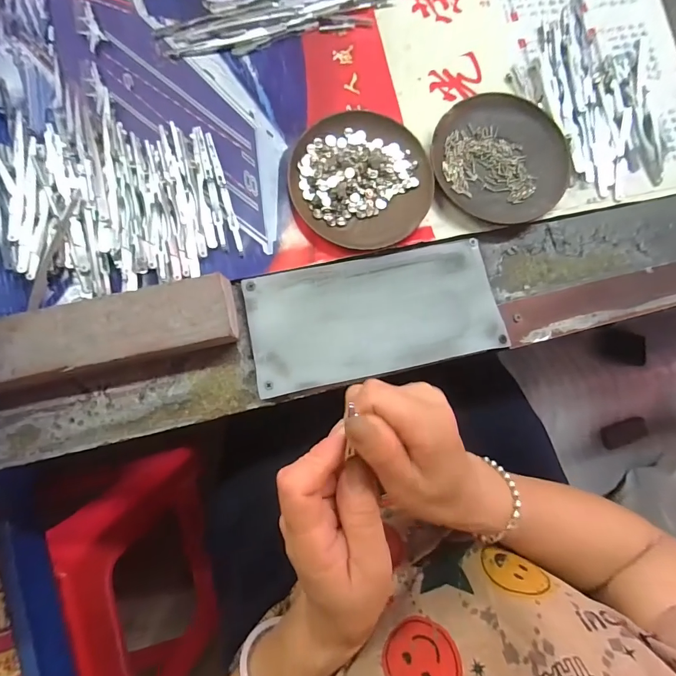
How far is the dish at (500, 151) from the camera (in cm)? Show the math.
Edges: (430, 158), (571, 158)
Real span ≈ 12.1 cm
Apparent span = 571 − 430 = 141 px
Focal length ≈ 390 px
Distance from the camera = focal length × real span / apparent span = 390 × 12.1 / 141 = 33.5 cm
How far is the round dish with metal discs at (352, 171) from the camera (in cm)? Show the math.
Edges: (287, 182), (434, 183)
Real span ≈ 12.2 cm
Apparent span = √((434 − 287)² + (183 − 182)²) = 147 px
Distance from the camera = focal length × real span / apparent span = 390 × 12.2 / 147 = 32.4 cm
